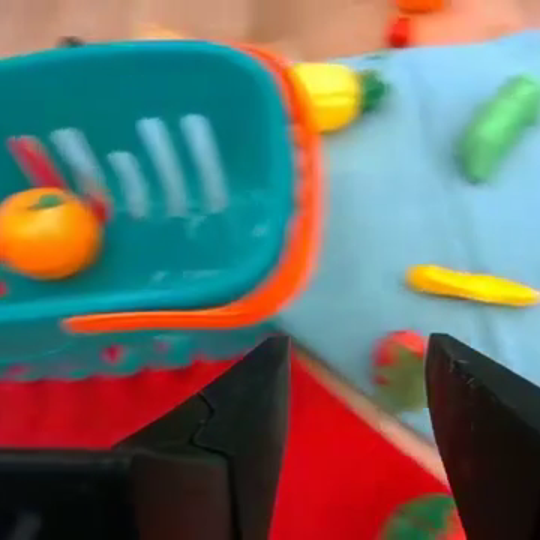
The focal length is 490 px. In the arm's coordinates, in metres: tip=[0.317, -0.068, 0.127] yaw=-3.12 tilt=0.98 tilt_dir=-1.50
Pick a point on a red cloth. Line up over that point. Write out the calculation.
Red cloth: pixel (351, 477)
Spot straight below the gripper: (353, 492)
Offset right in the image ~ -0.001 m
Offset up in the image ~ 0.006 m
Image right, in the arm's axes = (cos(yaw), sin(yaw)) = (cos(-3.12), sin(-3.12)) = (-1.000, -0.022)
Image up, in the arm's axes = (-sin(yaw), cos(yaw)) = (0.022, -1.000)
Move = offset right * image right + offset up * image up = -0.001 * (-1.000, -0.022) + 0.006 * (0.022, -1.000) = (0.001, -0.006) m
New position = tip + move = (0.317, -0.068) + (0.001, -0.006) = (0.318, -0.074) m
Distance to move = sqrt(0.001**2 + (-0.006)**2) = 0.006 m
Lined up before moving (within 0.02 m)? 0.006 < 0.02, so yes
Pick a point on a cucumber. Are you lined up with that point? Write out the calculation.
Cucumber: pixel (510, 111)
Spot straight below the gripper: (353, 492)
Offset right in the image ~ 0.113 m
Offset up in the image ~ 0.216 m
Image right, in the arm's axes = (cos(yaw), sin(yaw)) = (cos(-3.12), sin(-3.12)) = (-1.000, -0.022)
Image up, in the arm's axes = (-sin(yaw), cos(yaw)) = (0.022, -1.000)
Move = offset right * image right + offset up * image up = 0.113 * (-1.000, -0.022) + 0.216 * (0.022, -1.000) = (-0.108, -0.218) m
New position = tip + move = (0.317, -0.068) + (-0.108, -0.218) = (0.209, -0.286) m
Distance to move = sqrt((-0.108)**2 + (-0.218)**2) = 0.243 m
Lined up (within 0.02 m)? 0.243 >= 0.02, so no
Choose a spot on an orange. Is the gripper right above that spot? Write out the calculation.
Orange: pixel (44, 231)
Spot straight below the gripper: (353, 492)
Offset right in the image ~ -0.161 m
Offset up in the image ~ 0.127 m
Image right, in the arm's axes = (cos(yaw), sin(yaw)) = (cos(-3.12), sin(-3.12)) = (-1.000, -0.022)
Image up, in the arm's axes = (-sin(yaw), cos(yaw)) = (0.022, -1.000)
Move = offset right * image right + offset up * image up = -0.161 * (-1.000, -0.022) + 0.127 * (0.022, -1.000) = (0.164, -0.123) m
New position = tip + move = (0.317, -0.068) + (0.164, -0.123) = (0.481, -0.191) m
Distance to move = sqrt(0.164**2 + (-0.123)**2) = 0.205 m
Lined up (within 0.02 m)? 0.205 >= 0.02, so no
